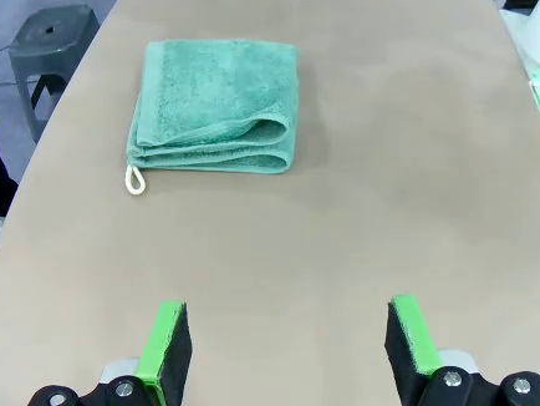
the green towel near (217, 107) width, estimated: 17.2cm.
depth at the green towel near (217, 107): 45.9cm.
